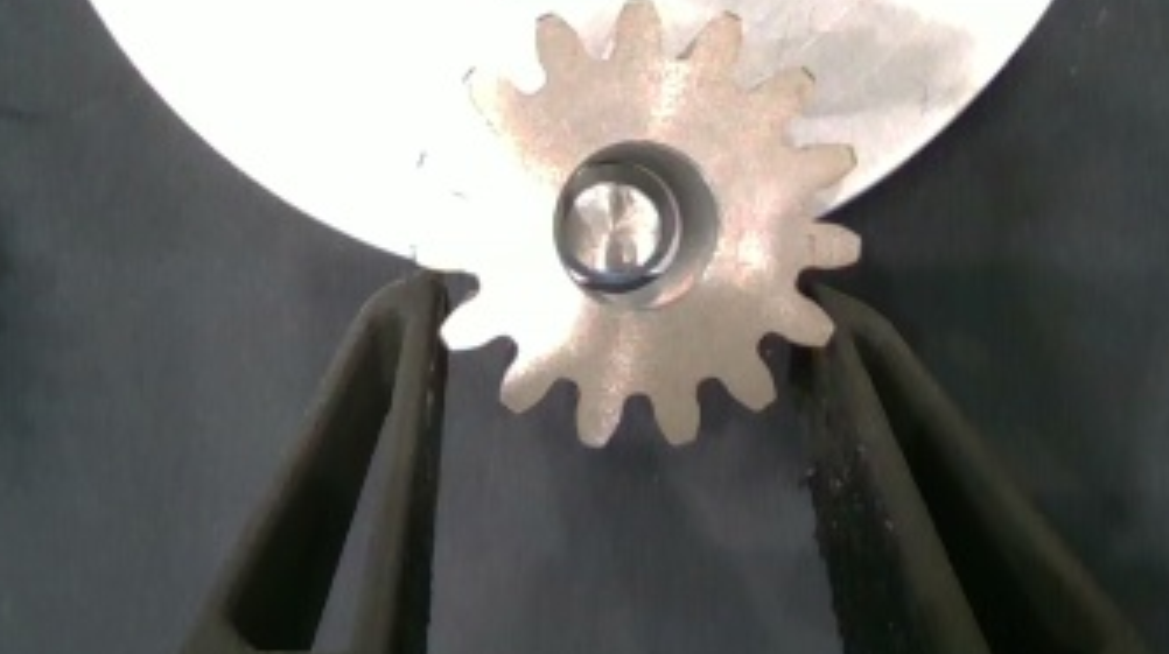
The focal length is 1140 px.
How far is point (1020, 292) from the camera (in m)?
0.17
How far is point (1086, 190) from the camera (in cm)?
15.8
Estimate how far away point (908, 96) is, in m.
0.15
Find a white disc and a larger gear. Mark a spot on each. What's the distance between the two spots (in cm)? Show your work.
White disc: at (306, 5), depth ~ 14.7 cm
Larger gear: at (649, 236), depth ~ 11.1 cm
Gap across the image ~ 5.3 cm
Depth gap = 14.7 - 11.1 = 3.6 cm
Distance = sqrt(gap across the image**2 + depth gap**2) = sqrt(5.3**2 + 3.6**2) = 6.4 cm
